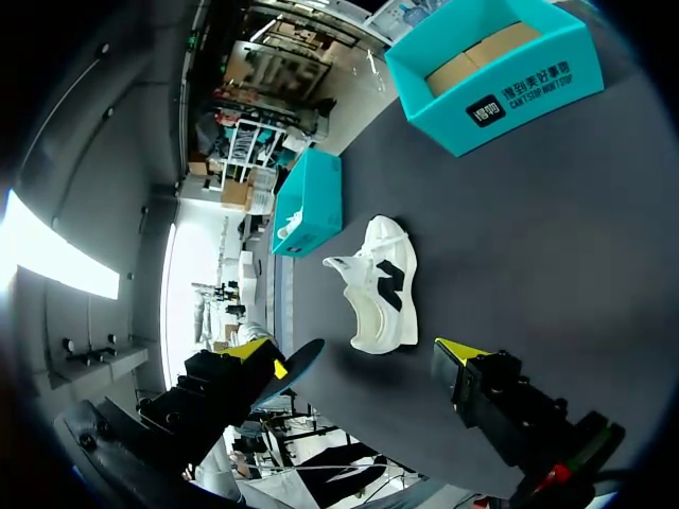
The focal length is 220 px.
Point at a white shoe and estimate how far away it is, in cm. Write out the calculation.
Position in the image: (378, 275)
Edge pixels: (364, 244), (399, 345)
Size in pixels = sqrt((399 - 364)**2 + (345 - 244)**2) = 107 px
Actual size ~ 20.9 cm
Distance from the camera = focal length * actual size / size in pixels = 220 * 20.9 / 107 = 43.0 cm
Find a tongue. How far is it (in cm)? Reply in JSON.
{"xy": [352, 269], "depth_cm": 38.7}
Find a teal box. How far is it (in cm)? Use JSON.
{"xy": [312, 188], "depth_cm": 66.6}
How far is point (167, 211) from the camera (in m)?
3.621
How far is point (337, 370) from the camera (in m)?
0.639
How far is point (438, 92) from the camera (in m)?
0.393
